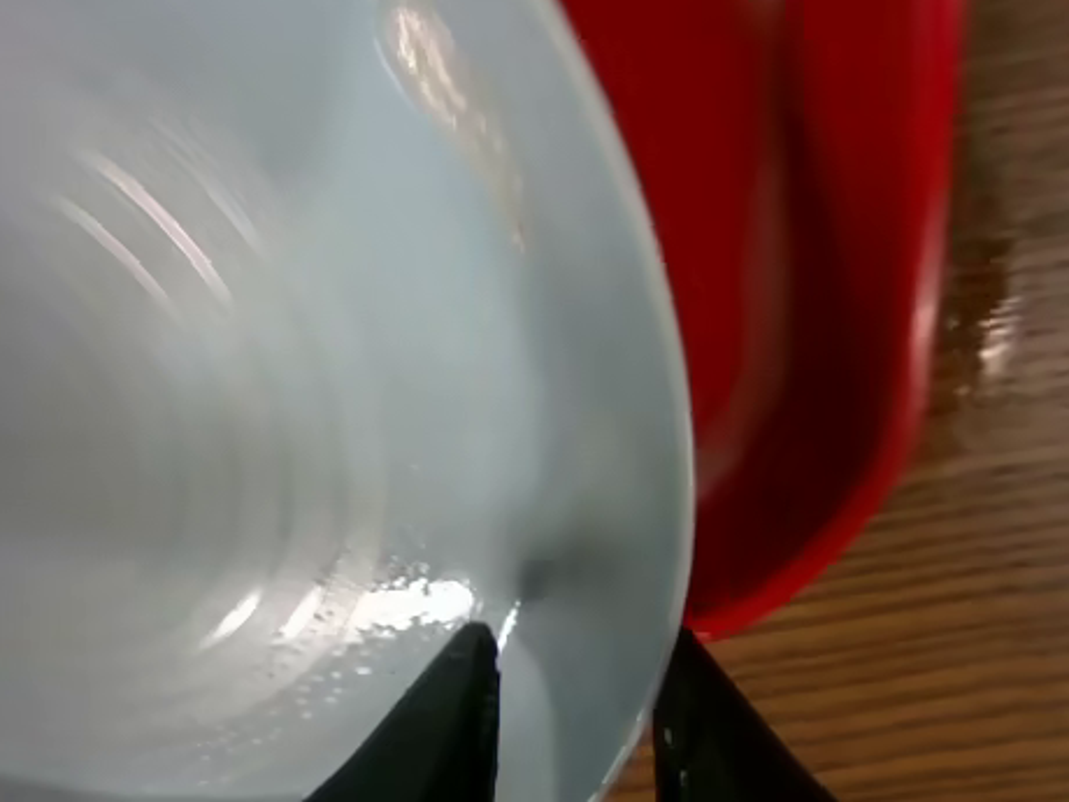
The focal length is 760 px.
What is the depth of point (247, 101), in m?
0.084
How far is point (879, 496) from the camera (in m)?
0.093
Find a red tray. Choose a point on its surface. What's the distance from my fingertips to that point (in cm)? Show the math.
Where the fingertips would meet: at (572, 658), depth ≈ 9.5 cm
Red tray: at (809, 305), depth ≈ 9.1 cm
Forward = object depth − fingertip depth = 9.1 − 9.5 = -0.4 cm
Right of the fingertips ≈ 2.9 cm
Down from the fingertips ≈ -4.4 cm
Distance = √(forward² + right² + down²) = √((-0.4)² + 2.9² + (-4.4)²) = 5.3 cm
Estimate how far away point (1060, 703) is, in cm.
13.5
